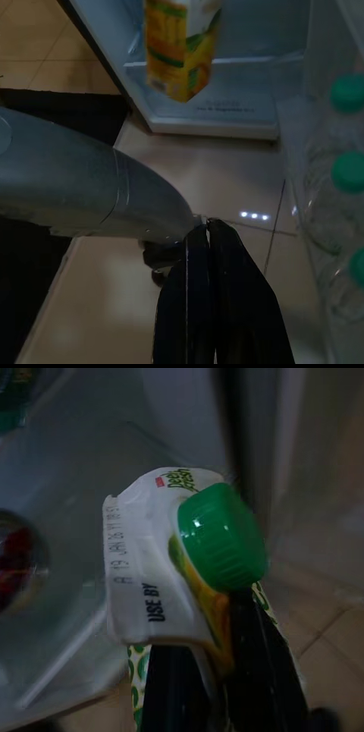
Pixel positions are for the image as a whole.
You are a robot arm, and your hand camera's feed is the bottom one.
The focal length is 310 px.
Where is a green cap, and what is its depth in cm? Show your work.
Location: (222, 547)
Edges: (201, 491), (244, 587)
Span in pixels = sqrt((244 - 201)**2 + (587 - 491)**2) = 105 px
Actual span ~ 2.4 cm
Distance = focal length * actual span / span in pixels = 310 * 2.4 / 105 = 7.1 cm
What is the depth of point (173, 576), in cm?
6.7
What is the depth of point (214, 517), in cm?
6.4
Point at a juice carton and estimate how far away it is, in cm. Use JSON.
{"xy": [154, 565], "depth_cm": 6.8}
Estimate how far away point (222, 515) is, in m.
0.064
